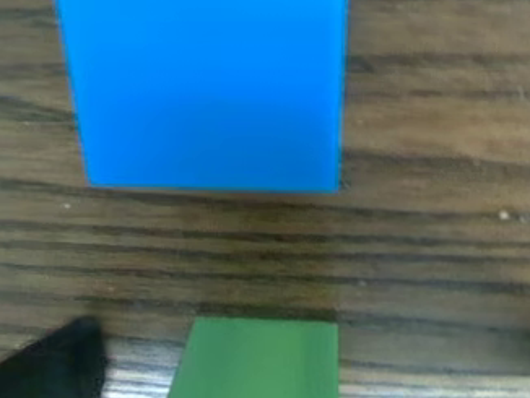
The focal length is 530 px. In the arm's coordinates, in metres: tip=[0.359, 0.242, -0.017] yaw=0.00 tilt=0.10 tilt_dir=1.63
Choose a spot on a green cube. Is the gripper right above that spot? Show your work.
Green cube: pixel (244, 389)
Where the gripper would land: (324, 345)
Error right in the picture ~ -0.012 m
Error up in the picture ~ 0.006 m, ignoring height (the point only appears below the landing spot because of the viewpoint)
Picture right, in the arm's axes = (cos(yaw), sin(yaw)) = (cos(0.00), sin(0.00)) = (1.000, 0.000)
Picture up, in the arm's axes = (-sin(yaw), cos(yaw)) = (0.000, 1.000)
Move = error right * picture right + error up * picture up = -0.012 * (1.000, 0.000) + 0.006 * (0.000, 1.000) = (-0.012, 0.006) m
Goal = tip + move = (0.359, 0.242) + (-0.012, 0.006) = (0.347, 0.248) m
Length of the move = sqrt((-0.012)**2 + 0.006**2) = 0.013 m
Lined up (within 0.02 m)? 0.013 < 0.02, so yes
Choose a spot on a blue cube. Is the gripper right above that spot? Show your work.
Blue cube: pixel (195, 47)
Where the gripper would land: (324, 345)
Error right in the picture ~ -0.013 m
Error up in the picture ~ 0.059 m
Picture right, in the arm's axes = (cos(yaw), sin(yaw)) = (cos(0.00), sin(0.00)) = (1.000, 0.000)
Picture up, in the arm's axes = (-sin(yaw), cos(yaw)) = (0.000, 1.000)
Move = error right * picture right + error up * picture up = -0.013 * (1.000, 0.000) + 0.059 * (0.000, 1.000) = (-0.013, 0.059) m
Goal = tip + move = (0.359, 0.242) + (-0.013, 0.059) = (0.346, 0.301) m
Length of the move = sqrt((-0.013)**2 + 0.059**2) = 0.060 m
Lined up (within 0.02 m)? 0.060 >= 0.02, so no
